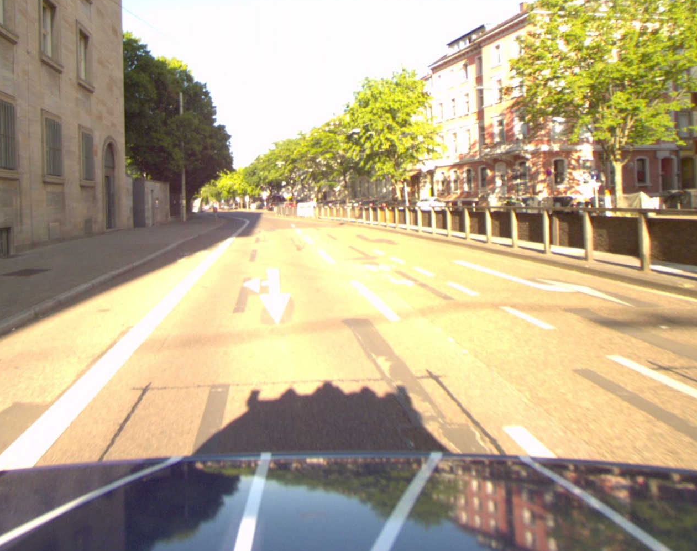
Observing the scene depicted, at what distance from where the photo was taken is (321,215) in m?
40.9

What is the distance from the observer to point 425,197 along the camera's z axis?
4883cm

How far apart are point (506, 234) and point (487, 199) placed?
3238 centimetres

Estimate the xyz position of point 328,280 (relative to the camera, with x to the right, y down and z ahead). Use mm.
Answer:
(-463, 58, 10146)

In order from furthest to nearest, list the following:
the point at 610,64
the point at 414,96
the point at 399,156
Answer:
the point at 399,156
the point at 414,96
the point at 610,64

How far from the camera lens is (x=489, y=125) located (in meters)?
45.9

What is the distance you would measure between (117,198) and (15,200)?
413 inches

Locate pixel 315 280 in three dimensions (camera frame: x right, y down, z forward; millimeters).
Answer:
(-713, 62, 10137)

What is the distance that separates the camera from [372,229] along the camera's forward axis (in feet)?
81.9

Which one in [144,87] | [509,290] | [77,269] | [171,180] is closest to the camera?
[509,290]

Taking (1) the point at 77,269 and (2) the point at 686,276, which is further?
(1) the point at 77,269

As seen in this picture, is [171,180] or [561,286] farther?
[171,180]

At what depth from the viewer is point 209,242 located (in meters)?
20.1

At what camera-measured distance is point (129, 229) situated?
24.7 meters

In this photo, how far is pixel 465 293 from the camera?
8.59 m

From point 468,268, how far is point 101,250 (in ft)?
37.9

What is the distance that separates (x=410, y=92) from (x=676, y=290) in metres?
46.3

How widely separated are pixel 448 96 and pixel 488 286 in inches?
1874

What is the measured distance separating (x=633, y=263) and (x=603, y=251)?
0.95m

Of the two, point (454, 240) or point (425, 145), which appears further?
point (425, 145)

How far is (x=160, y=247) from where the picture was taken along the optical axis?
17191mm

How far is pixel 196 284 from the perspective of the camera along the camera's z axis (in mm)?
9987

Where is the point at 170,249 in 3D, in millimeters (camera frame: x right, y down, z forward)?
(-6321, -906, 17006)
